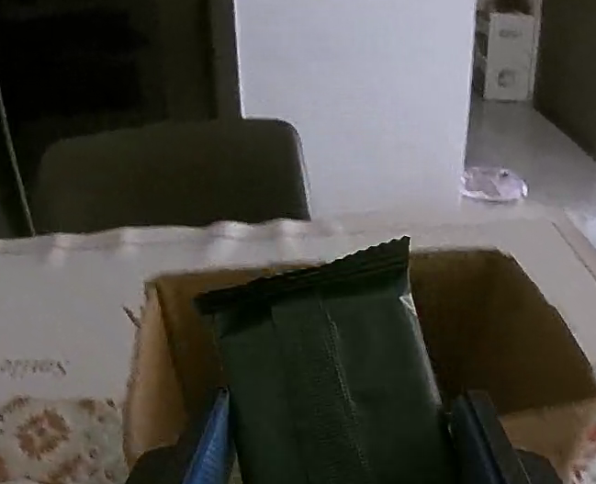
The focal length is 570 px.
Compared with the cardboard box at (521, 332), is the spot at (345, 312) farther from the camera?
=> no
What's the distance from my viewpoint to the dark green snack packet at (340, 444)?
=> The depth is 11.0 cm.
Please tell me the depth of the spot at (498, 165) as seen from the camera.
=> I'd estimate 262.2 cm.
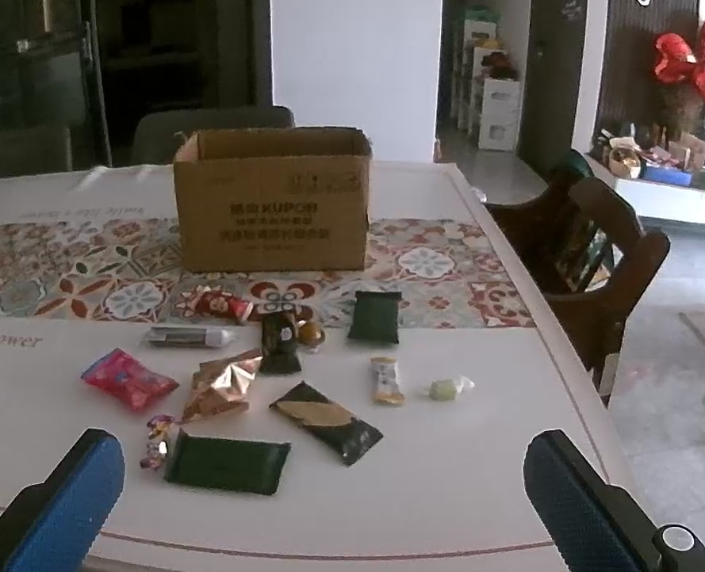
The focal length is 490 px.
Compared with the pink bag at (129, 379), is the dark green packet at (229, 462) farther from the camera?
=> no
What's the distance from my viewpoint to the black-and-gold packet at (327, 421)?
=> The depth is 38.9 cm.
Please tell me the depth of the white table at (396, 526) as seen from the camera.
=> I'd estimate 31.6 cm.
